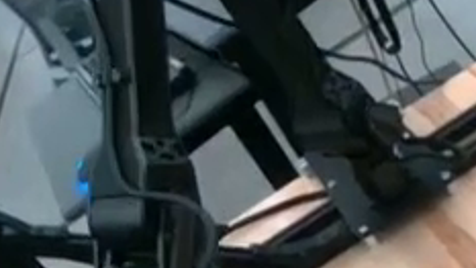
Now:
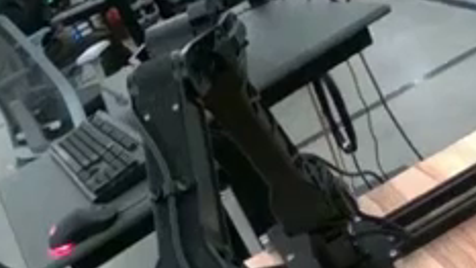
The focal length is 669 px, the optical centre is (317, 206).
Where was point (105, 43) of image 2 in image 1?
out of view
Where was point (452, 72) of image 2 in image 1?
out of view
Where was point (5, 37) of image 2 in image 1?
out of view
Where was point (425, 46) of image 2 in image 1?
out of view
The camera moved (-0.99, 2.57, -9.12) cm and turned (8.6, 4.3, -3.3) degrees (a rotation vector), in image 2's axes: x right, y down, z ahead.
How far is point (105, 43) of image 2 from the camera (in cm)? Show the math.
In image 1: out of view, so can't triangulate
Estimated depth ≈ 322.7 cm
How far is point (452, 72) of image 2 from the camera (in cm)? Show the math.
In image 1: out of view, so can't triangulate
Estimated depth ≈ 353.8 cm
